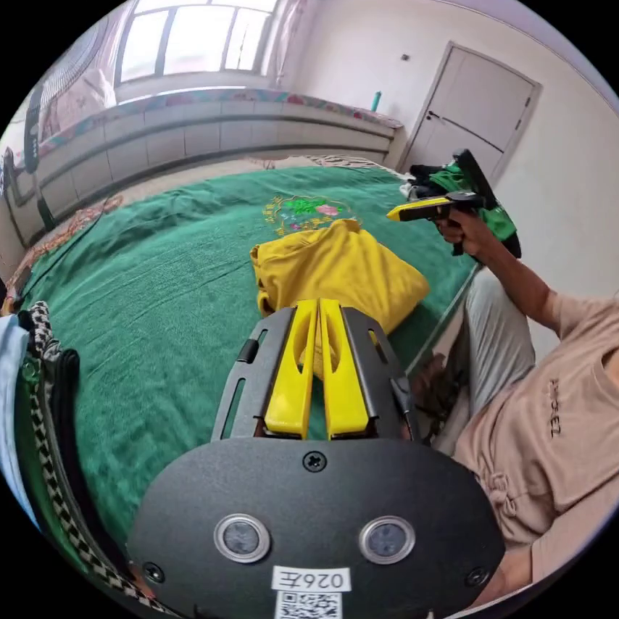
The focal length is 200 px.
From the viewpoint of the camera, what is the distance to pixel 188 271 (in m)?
0.33

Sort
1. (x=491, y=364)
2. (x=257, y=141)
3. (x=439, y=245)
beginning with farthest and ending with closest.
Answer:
(x=257, y=141) → (x=439, y=245) → (x=491, y=364)

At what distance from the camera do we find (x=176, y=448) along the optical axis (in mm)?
183

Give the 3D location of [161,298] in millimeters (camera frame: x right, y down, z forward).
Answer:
(-250, -18, 293)

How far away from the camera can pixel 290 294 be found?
30.5 cm

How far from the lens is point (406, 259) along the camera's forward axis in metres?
0.47

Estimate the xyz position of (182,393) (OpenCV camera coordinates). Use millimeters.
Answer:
(-166, 108, 223)

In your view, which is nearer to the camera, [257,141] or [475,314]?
[475,314]

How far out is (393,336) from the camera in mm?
325

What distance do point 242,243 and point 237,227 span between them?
0.06 metres

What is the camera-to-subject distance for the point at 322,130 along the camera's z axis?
1231 mm

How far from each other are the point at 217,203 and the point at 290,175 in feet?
0.97

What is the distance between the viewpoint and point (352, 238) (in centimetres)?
38.2

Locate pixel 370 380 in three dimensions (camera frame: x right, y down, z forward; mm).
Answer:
(24, 28, 75)

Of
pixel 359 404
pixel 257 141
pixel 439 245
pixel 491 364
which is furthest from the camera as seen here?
pixel 257 141

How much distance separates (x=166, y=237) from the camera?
1.257ft

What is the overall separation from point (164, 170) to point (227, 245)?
1.02 m

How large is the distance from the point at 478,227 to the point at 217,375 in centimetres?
47.2

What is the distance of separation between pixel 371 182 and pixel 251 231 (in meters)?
0.66

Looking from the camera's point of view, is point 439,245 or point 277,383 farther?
point 439,245

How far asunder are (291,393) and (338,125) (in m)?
1.97

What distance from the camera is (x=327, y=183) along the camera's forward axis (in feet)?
2.13

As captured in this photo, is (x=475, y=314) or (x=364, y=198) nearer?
(x=475, y=314)
